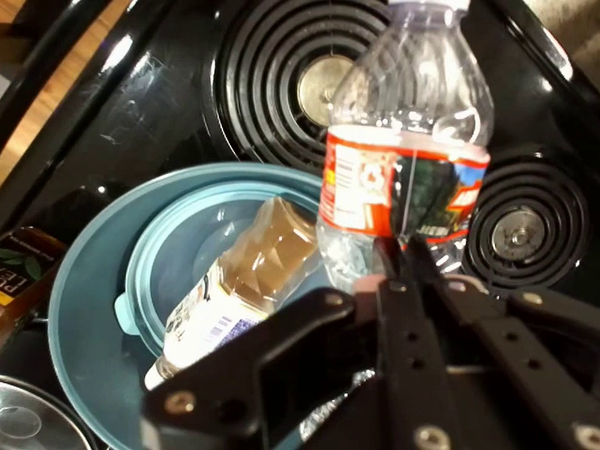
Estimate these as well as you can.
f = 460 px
The point at [44, 137] has a depth from the camera of 42 centimeters.
Seen from the camera, the point at [405, 312] lies at a depth of 11 centimeters.
The distance of the red-labelled bottle seen at [405, 149] from the white-labelled bottle seen at [250, 281] is about 23 centimeters.
From where the picture was taken, the red-labelled bottle seen at [405, 149] is about 17 centimeters away.
The nearer to the camera, of the point at [354, 344] and the point at [58, 390], is the point at [354, 344].
